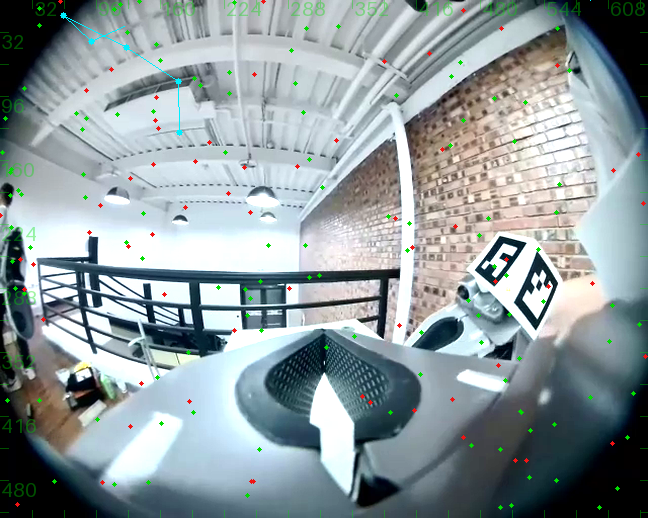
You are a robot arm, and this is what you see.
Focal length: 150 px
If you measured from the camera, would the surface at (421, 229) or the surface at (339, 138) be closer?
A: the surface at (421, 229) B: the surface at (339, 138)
A
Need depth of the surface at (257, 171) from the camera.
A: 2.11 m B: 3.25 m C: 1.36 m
B
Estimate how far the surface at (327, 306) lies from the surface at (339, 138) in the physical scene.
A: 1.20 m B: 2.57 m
B
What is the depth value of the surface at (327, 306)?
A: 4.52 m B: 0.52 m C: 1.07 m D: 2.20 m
C
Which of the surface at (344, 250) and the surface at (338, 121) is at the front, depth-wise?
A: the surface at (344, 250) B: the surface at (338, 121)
B
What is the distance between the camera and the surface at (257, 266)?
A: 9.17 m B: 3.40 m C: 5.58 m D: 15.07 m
C
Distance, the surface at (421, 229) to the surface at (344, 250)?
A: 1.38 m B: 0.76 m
A
